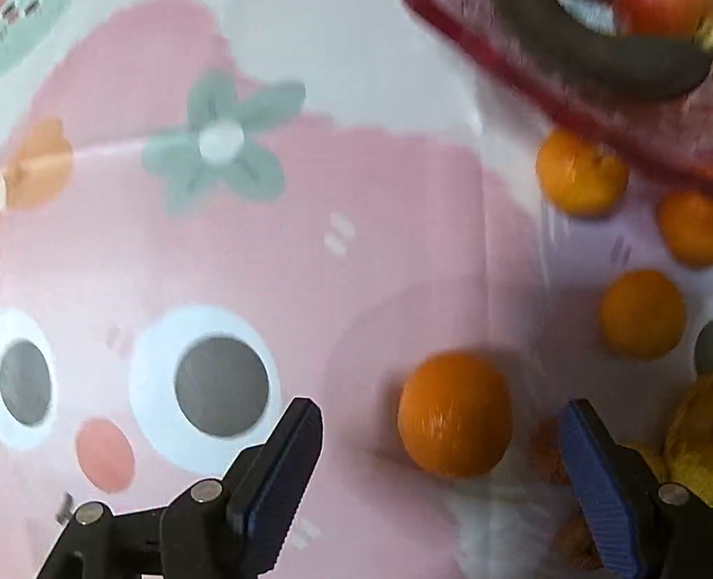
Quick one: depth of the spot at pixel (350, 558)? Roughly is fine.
16 cm.

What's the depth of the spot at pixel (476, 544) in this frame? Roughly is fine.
16 cm.

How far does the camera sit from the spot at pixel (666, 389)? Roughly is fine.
17 cm.

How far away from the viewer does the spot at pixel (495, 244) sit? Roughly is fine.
17 cm.

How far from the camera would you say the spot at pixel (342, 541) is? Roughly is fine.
16 cm.

